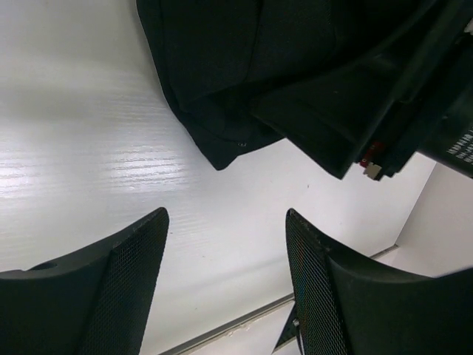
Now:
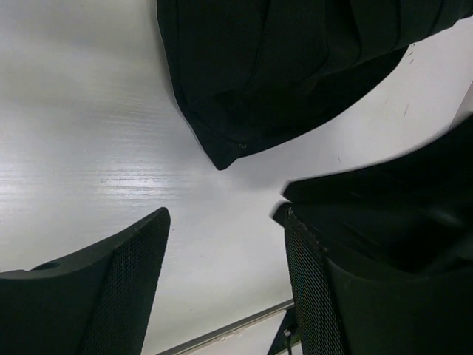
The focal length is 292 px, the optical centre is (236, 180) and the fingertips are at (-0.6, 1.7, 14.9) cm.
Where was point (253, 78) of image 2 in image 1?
[248, 73]
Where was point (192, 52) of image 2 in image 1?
[179, 50]
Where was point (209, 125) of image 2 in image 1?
[204, 126]
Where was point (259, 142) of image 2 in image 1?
[258, 139]
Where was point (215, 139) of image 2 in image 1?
[212, 140]
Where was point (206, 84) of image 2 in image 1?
[197, 84]
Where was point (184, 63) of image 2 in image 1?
[171, 63]
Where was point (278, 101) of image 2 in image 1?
[278, 94]
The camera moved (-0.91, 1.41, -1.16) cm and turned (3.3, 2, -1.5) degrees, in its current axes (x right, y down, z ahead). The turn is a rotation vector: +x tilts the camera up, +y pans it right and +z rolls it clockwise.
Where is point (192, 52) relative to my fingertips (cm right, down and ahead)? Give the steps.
Match in image 1: (179, 50)
Lens distortion: small
With the camera's turn undone = (179, 50) rotated by (-3.3, -2, 1.5) degrees = (173, 67)
Parallax in x = 173 - 192 = -19 px
Pixels from centre = 173 - 236 = -63 px
Depth = (focal length * move right - pixels from centre * move ahead) / parallax = (292 * (-0.91) - (-63) * (-1.16)) / (-19) = (-265.72 - 73.08) / (-19) = -338.8 / (-19) = 17.8 cm
Right of the camera = (x - centre x) * depth / focal length = (192 - 236) * 17.8 / 292 = -2.7 cm
Down from the camera = (y - centre y) * depth / focal length = (52 - 180) * 17.8 / 292 = -7.8 cm
From the fingertips = (right, down, depth) - fingertips = (-2.7, -7.8, 17.8) - (-0.6, 1.7, 14.9) = (-2.1, -9.5, 2.9) cm
Between the fingers? no
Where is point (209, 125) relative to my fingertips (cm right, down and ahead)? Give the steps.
Match in image 1: (204, 126)
Lens distortion: small
With the camera's turn undone = (204, 126) rotated by (-3.3, -2, 1.5) degrees = (195, 142)
Parallax in y = 142 - 125 = 17 px
Pixels from centre = 142 - 180 = -38 px
Depth = (focal length * move down - pixels from centre * move ahead) / parallax = (292 * 1.41 - (-38) * (-1.16)) / 17 = (411.72 - 44.08) / 17 = 367.64 / 17 = 21.6 cm
Right of the camera = (x - centre x) * depth / focal length = (209 - 236) * 21.6 / 292 = -2.0 cm
Down from the camera = (y - centre y) * depth / focal length = (125 - 180) * 21.6 / 292 = -4.1 cm
From the fingertips = (right, down, depth) - fingertips = (-2.0, -4.1, 21.6) - (-0.6, 1.7, 14.9) = (-1.4, -5.8, 6.7) cm
Between the fingers? no
